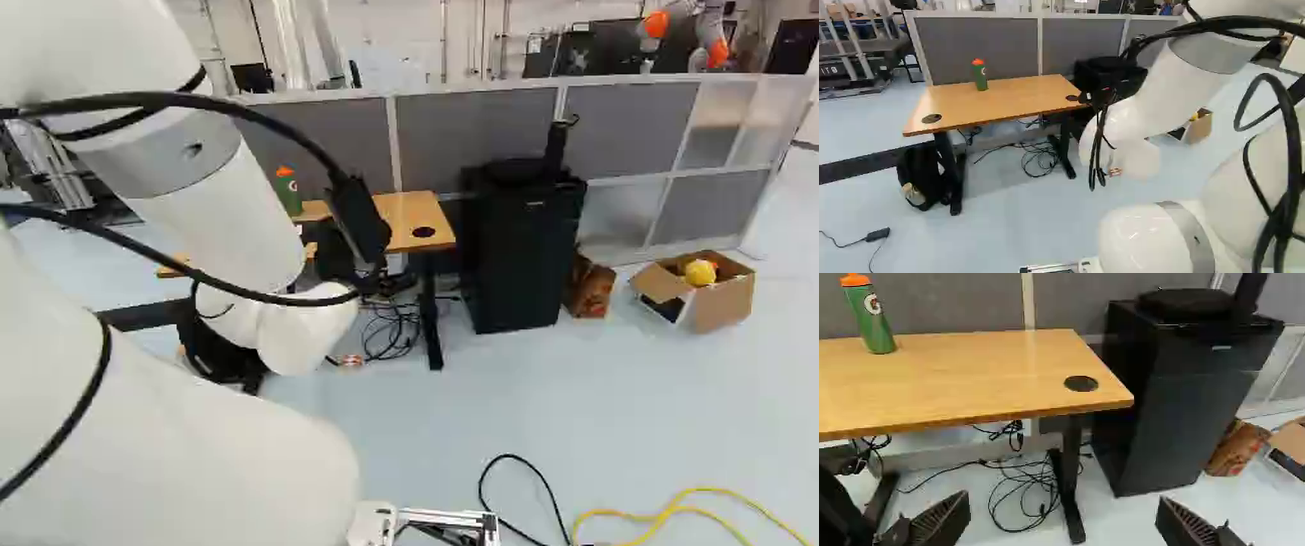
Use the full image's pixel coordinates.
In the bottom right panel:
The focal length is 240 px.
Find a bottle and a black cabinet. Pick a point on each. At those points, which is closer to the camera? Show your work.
Bottle: at (873, 319), depth ≈ 69.4 cm
Black cabinet: at (1175, 386), depth ≈ 83.0 cm
Depths: 69.4 < 83.0
Answer: bottle
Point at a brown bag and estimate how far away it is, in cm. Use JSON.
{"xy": [1232, 447], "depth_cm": 121.9}
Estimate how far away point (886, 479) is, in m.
1.202
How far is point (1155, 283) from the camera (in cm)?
103.0
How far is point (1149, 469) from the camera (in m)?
1.100
